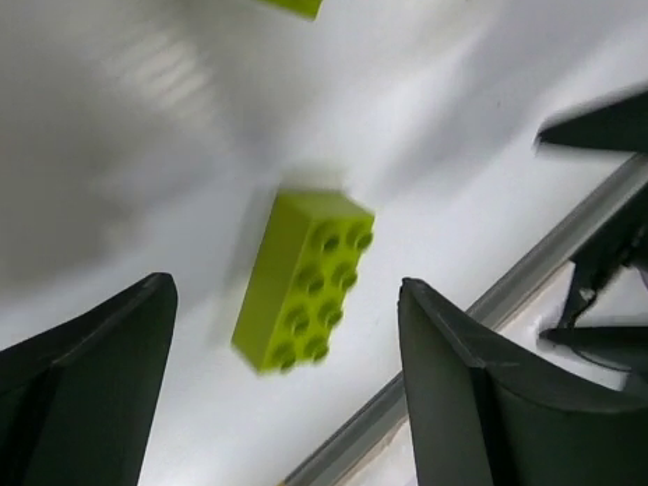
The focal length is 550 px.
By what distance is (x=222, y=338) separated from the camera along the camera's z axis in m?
0.200

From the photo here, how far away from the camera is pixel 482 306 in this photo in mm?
358

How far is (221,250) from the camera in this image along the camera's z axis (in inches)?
6.98

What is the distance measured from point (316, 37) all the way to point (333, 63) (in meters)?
0.012

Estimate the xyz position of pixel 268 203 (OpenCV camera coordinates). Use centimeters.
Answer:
(-1.8, -1.3, 18.1)

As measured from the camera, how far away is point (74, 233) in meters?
0.139

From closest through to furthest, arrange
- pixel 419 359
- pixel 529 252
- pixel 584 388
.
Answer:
pixel 584 388 < pixel 419 359 < pixel 529 252

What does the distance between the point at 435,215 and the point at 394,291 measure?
0.042 m

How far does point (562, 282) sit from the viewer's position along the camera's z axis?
0.408 metres

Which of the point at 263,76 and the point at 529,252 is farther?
the point at 529,252

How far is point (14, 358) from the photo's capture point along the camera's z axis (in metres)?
0.085

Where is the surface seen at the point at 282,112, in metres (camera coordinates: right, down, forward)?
(-0.013, -0.040, 0.165)

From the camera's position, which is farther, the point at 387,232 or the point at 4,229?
the point at 387,232

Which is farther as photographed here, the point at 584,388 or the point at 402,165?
the point at 402,165

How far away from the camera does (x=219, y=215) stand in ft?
0.555

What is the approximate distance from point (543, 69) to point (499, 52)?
0.147 feet

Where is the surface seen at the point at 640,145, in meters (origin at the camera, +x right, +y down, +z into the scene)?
(0.101, -0.031, 0.177)

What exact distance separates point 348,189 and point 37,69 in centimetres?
11.7

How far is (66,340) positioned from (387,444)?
0.290 metres

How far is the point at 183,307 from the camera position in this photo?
179mm

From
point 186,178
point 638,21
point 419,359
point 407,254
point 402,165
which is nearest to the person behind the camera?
point 419,359

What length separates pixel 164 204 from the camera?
0.153 m

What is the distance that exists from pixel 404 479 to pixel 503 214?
0.717ft
